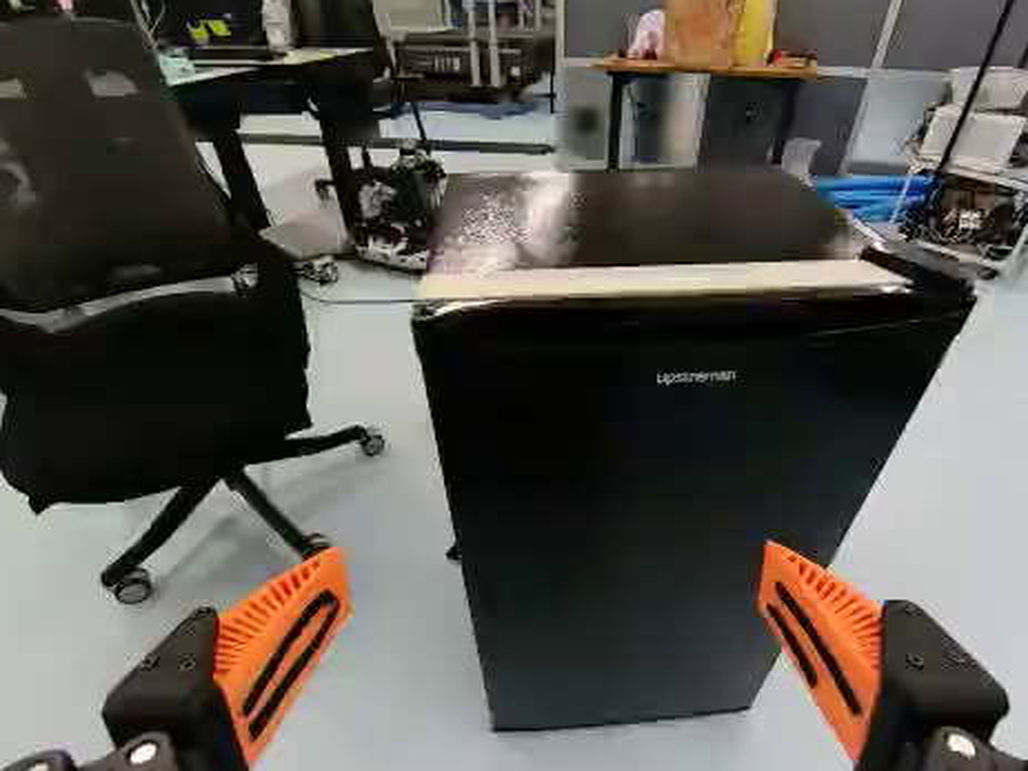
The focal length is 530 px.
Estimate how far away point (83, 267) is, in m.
0.844
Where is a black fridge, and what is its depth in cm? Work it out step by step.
Position in the image: (656, 492)
Edge pixels: (437, 457), (904, 428)
Apparent size = √((904 − 437)² + (457 − 428)²) = 468 px
Real size ≈ 45.2 cm
Distance from the camera = focal length × real size / apparent size = 530 × 45.2 / 468 = 51.2 cm
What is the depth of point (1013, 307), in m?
2.100
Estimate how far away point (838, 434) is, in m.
0.511
